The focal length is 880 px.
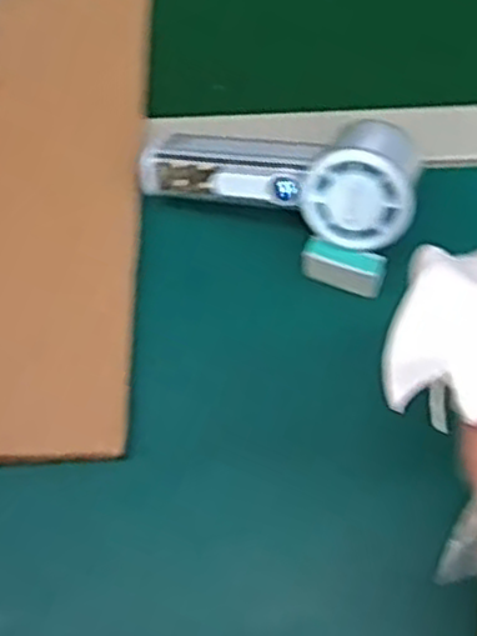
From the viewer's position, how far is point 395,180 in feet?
1.48

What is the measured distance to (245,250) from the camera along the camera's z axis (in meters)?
0.51

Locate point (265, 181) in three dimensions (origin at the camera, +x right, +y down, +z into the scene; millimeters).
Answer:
(15, -76, 483)

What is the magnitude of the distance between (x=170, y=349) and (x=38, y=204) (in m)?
0.13

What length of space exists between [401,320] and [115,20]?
336 mm

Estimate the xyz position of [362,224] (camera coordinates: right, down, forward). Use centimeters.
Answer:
(6.6, -5.0, 46.4)

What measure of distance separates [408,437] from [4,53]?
1.149 ft

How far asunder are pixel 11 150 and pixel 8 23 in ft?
0.31

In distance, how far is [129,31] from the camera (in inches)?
22.85

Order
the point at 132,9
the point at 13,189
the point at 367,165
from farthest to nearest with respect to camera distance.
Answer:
1. the point at 132,9
2. the point at 13,189
3. the point at 367,165

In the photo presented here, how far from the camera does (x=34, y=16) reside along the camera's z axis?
1.891ft

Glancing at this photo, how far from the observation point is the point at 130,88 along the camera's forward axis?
1.849 feet

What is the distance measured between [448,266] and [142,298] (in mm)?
200

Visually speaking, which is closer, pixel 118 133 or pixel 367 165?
pixel 367 165

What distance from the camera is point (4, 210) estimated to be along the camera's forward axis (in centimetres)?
53.0

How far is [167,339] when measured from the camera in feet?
1.61

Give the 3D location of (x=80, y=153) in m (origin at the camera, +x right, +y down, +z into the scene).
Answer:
(-0.098, -0.103, 0.545)

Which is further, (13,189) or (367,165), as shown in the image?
(13,189)

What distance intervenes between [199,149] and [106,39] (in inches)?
5.20

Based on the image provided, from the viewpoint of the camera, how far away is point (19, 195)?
1.754 feet

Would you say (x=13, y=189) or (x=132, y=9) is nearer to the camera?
(x=13, y=189)

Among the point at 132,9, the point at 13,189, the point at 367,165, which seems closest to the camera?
the point at 367,165

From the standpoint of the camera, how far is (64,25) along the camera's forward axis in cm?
57.6
